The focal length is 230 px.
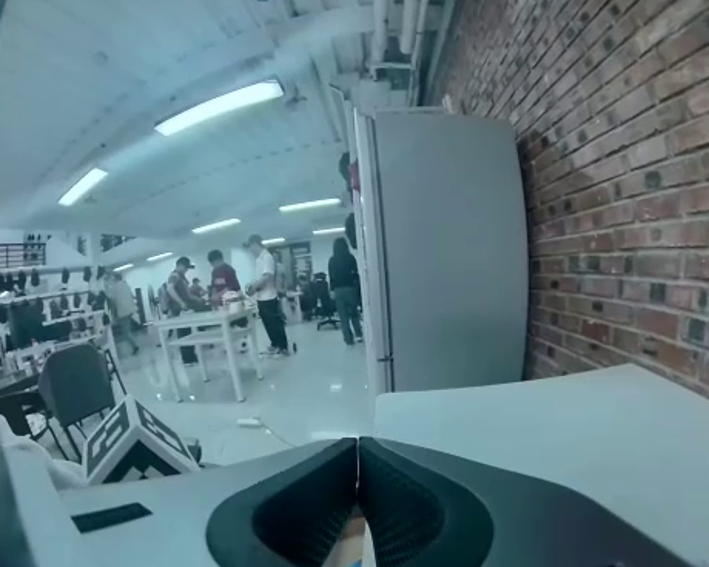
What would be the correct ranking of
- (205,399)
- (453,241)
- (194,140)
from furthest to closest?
(194,140) → (205,399) → (453,241)

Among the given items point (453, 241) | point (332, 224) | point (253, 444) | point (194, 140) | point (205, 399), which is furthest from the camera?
point (332, 224)

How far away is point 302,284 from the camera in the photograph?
3.624m

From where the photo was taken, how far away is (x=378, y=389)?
28.71 inches

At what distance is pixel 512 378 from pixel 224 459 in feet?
5.071

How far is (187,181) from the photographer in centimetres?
308.9

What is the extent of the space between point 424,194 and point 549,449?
0.698 metres

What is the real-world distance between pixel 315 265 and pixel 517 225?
3149 mm

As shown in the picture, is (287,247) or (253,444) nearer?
(253,444)

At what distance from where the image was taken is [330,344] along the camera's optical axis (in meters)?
3.073

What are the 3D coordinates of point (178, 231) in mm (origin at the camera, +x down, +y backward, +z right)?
(-904, -3277, -2801)

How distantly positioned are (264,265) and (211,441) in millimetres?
2001

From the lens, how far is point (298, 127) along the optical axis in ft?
8.325

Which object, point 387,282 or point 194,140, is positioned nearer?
point 387,282

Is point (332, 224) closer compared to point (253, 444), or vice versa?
point (253, 444)

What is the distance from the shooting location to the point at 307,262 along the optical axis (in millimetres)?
3610

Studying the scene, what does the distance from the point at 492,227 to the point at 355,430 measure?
1.320m

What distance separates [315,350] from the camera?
2.892 m

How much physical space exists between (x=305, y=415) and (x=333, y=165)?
11.007 feet

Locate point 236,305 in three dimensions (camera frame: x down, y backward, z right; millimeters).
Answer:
(170, -1880, -1009)

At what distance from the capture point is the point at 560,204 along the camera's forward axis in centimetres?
56.4

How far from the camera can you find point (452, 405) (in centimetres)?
32.7

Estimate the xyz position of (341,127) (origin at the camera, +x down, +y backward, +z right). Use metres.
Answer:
(-1.898, -2.627, -0.170)
